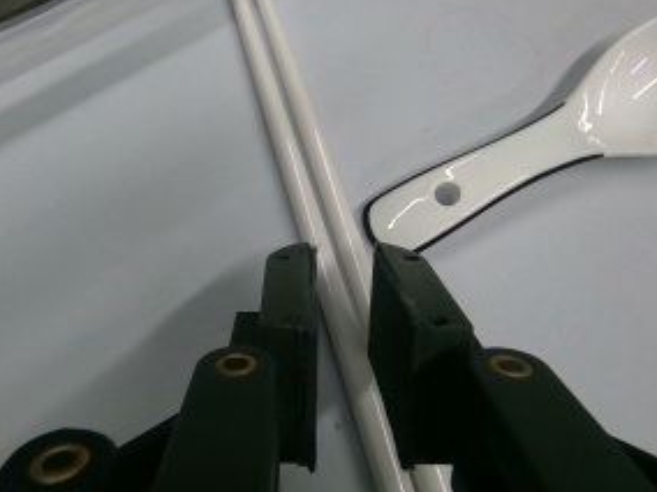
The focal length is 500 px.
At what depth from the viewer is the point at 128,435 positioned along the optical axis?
87 millimetres

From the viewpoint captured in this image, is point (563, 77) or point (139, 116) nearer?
point (139, 116)

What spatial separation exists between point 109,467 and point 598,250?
12.9 cm

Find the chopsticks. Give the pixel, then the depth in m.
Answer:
(299, 174), 0.124 m

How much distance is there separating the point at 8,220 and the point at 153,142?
0.04 meters

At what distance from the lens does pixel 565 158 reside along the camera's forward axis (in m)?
0.15

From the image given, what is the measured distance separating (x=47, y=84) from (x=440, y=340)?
4.74 inches

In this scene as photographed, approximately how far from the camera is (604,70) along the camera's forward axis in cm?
16.2

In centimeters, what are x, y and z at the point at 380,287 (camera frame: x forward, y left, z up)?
(9.3, -0.9, -0.8)

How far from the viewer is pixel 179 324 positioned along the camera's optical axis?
0.375ft

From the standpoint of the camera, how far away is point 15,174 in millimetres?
118

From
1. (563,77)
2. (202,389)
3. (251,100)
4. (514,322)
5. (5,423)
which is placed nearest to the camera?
(202,389)

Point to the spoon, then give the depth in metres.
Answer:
[616, 105], 0.160 metres

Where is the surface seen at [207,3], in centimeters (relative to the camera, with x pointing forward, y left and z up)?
(15.0, 3.7, 7.3)

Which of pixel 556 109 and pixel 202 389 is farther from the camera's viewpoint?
pixel 556 109

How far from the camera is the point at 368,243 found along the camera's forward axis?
0.382 feet

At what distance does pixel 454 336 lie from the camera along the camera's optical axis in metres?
0.07

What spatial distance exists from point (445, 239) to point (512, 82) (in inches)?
2.78

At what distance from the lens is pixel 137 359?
0.359 feet
